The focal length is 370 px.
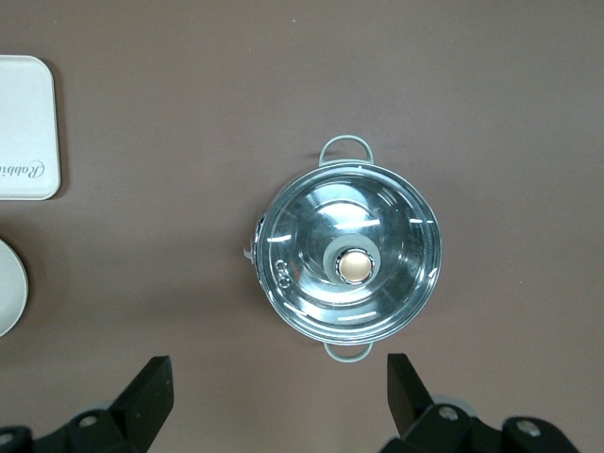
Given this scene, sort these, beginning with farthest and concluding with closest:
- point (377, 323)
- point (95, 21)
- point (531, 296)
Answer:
point (531, 296) → point (95, 21) → point (377, 323)

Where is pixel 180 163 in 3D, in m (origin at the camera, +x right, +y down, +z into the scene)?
(-0.199, -0.103, 0.586)

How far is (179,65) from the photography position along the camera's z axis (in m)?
0.57

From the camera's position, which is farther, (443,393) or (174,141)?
(443,393)

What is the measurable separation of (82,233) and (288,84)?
414 millimetres

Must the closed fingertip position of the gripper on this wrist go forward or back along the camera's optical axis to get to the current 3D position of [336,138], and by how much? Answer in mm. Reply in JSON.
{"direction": "forward", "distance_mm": 320}

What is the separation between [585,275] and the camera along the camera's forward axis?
61.8 centimetres

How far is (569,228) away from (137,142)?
0.73 metres

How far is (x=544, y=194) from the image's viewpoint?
1.970 feet

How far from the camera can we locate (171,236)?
600mm

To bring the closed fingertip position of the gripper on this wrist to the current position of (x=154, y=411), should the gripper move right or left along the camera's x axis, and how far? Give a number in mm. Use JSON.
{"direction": "left", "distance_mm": 43}

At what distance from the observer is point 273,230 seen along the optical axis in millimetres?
503

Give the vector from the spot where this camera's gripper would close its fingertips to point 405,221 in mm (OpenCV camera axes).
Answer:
(153, -69, 352)

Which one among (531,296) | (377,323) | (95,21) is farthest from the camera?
(531,296)

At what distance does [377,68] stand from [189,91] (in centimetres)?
29.8

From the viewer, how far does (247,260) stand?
0.61 m

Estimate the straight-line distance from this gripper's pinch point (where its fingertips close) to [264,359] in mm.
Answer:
496

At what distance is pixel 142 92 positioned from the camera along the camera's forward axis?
57.1 centimetres

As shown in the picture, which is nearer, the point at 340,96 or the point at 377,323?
the point at 377,323

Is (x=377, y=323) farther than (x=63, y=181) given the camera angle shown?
No

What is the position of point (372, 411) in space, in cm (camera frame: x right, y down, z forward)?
(12.0, 32.4, 64.3)

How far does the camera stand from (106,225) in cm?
59.6

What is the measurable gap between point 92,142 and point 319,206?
0.38 m

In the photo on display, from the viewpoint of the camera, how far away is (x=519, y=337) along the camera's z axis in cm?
63.0

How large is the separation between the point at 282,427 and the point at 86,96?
2.110 feet

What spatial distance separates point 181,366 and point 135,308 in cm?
12.8

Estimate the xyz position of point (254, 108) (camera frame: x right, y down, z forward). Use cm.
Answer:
(-7.9, -19.0, 57.7)
